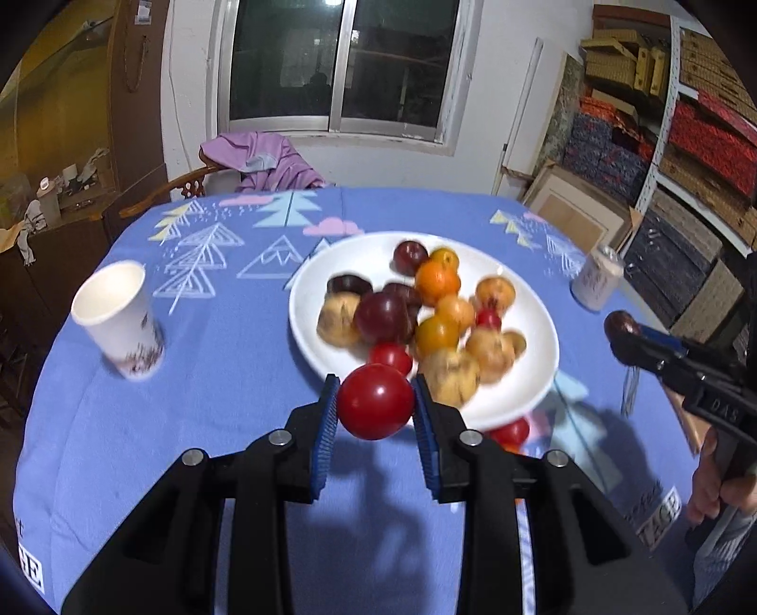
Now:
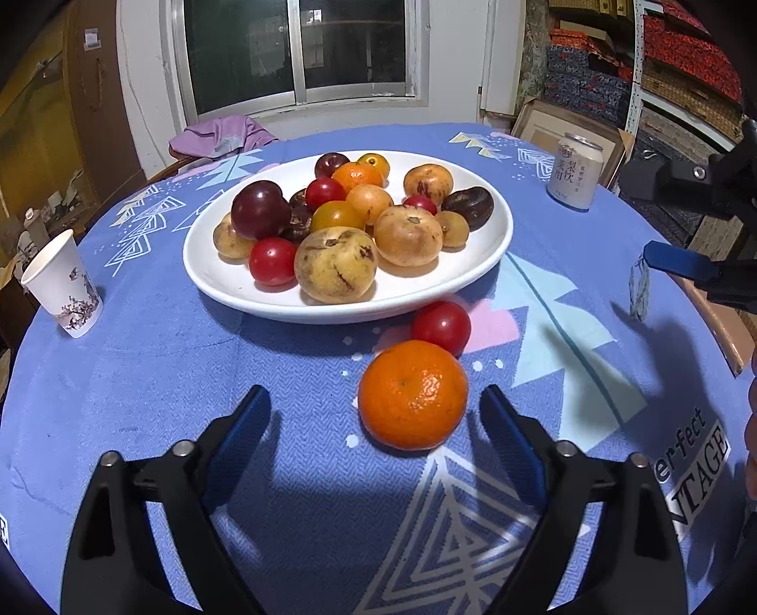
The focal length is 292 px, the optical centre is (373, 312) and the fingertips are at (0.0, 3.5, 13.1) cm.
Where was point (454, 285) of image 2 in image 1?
[530, 407]
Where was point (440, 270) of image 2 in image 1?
[511, 386]
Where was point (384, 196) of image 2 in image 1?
[469, 308]
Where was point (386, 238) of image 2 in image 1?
[480, 358]
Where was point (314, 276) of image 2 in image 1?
[441, 392]
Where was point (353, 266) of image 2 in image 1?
[470, 388]
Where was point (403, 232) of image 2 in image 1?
[494, 358]
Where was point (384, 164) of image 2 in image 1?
[456, 263]
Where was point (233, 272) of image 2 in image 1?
[339, 360]
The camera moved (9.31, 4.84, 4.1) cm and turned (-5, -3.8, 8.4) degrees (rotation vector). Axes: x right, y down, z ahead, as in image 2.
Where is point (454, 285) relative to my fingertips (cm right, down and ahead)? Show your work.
Same point in image 1: (530, 407)
Lens distortion: too large to triangulate
Estimated depth ≈ 13.7 cm
Right of the camera = (x − centre x) × depth ÷ focal length = (454 − 373) × 13.7 ÷ 292 = 3.8 cm
Down from the camera = (y − centre y) × depth ÷ focal length = (285 − 312) × 13.7 ÷ 292 = -1.3 cm
From the fingertips = (right, down, depth) − fingertips = (3.8, -1.3, 13.7) − (0.0, 3.5, 13.1) = (3.8, -4.8, 0.6) cm
Between the fingers? no
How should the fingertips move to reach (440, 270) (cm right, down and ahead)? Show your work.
Same point in image 1: (511, 386)
Lens distortion: too large to triangulate
Estimated depth ≈ 18.9 cm
Right of the camera = (x − centre x) × depth ÷ focal length = (440 − 373) × 18.9 ÷ 292 = 4.3 cm
Down from the camera = (y − centre y) × depth ÷ focal length = (270 − 312) × 18.9 ÷ 292 = -2.7 cm
From the fingertips = (right, down, depth) − fingertips = (4.3, -2.7, 18.9) − (0.0, 3.5, 13.1) = (4.3, -6.2, 5.8) cm
Between the fingers? no
